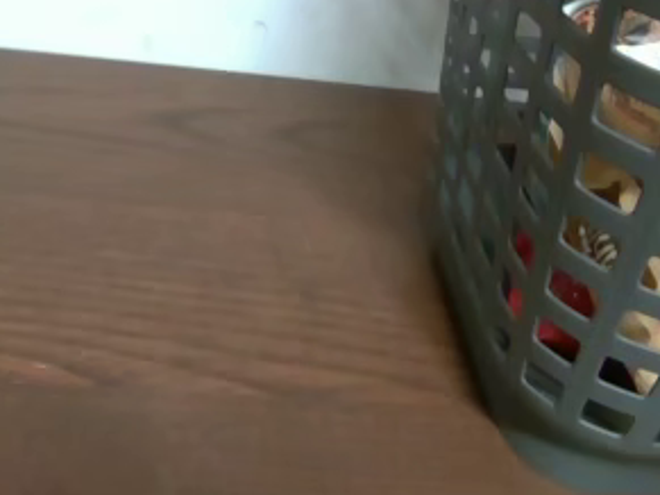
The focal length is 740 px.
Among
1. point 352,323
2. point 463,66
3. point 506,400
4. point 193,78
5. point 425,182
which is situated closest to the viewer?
point 506,400

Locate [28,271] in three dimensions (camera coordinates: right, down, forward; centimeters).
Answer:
(-15.3, 1.2, 36.9)

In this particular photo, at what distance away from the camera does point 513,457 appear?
327 mm

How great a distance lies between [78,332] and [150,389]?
49mm

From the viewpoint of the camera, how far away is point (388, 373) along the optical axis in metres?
0.36

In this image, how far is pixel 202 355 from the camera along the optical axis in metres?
0.34

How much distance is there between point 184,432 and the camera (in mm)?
308

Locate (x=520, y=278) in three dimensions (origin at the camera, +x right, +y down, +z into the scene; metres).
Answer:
(0.071, 0.011, 0.281)

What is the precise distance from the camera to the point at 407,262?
431 mm

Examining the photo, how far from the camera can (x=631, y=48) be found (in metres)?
0.22

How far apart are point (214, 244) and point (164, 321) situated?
0.230 ft

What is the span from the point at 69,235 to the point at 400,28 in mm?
346

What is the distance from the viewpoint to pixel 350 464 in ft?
1.02

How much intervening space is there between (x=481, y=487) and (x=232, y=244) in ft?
0.61

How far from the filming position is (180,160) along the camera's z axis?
483 mm

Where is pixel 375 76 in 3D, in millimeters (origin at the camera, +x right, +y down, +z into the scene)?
(39, -150, 638)

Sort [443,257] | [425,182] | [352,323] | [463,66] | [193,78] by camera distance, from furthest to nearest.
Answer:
[193,78] → [425,182] → [443,257] → [352,323] → [463,66]

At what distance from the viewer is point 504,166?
29.5 centimetres

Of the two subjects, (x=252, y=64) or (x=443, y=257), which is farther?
(x=252, y=64)

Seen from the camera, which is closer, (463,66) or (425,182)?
(463,66)

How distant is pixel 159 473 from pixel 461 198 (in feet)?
0.62

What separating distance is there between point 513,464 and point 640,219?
144 millimetres

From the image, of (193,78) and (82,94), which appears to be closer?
(82,94)
